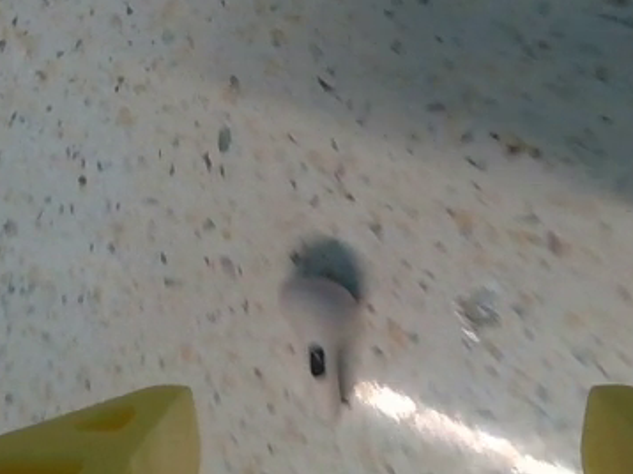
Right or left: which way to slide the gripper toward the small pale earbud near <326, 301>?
Left.
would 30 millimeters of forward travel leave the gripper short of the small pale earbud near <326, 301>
Yes.
